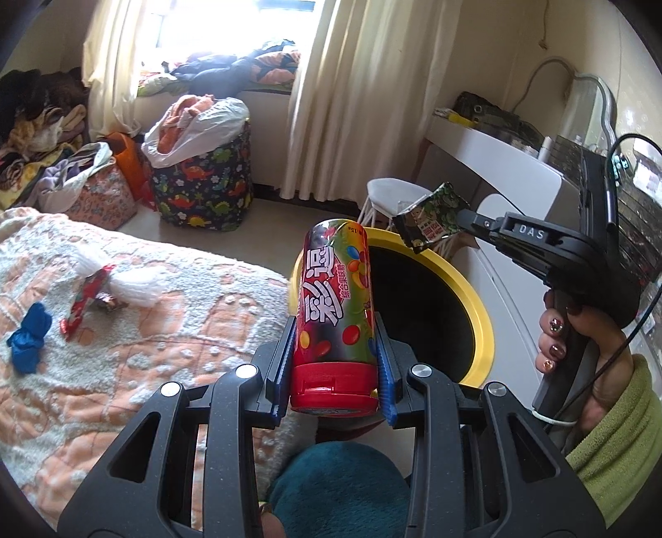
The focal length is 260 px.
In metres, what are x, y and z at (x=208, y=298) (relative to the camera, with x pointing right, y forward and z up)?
(-0.135, 0.259, -0.039)

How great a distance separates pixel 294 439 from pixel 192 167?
3.326ft

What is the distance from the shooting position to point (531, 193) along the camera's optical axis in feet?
1.486

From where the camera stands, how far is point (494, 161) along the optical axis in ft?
1.992

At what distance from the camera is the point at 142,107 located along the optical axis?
1.021 m

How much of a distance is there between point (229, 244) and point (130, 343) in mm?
967

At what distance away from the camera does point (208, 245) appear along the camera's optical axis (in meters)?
1.061

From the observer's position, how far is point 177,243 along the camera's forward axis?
1.022 m

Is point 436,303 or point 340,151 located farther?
point 340,151

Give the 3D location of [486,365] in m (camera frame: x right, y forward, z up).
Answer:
(0.176, 0.232, -0.115)

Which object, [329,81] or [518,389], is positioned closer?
[518,389]

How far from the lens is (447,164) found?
1.209m

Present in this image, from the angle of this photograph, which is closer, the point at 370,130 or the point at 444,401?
the point at 444,401

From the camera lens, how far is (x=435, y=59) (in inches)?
32.43

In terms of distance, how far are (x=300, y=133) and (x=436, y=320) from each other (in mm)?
1015

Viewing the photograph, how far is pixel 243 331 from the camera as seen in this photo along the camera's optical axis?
244 millimetres

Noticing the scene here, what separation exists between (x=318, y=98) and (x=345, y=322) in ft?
3.813

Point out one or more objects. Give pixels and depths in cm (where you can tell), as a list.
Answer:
- red foil wrapper (85, 300)
- bed cover (124, 331): 18.9 cm
- cylindrical candy tube (334, 306): 9.9 cm
- blue crumpled scrap (29, 337)
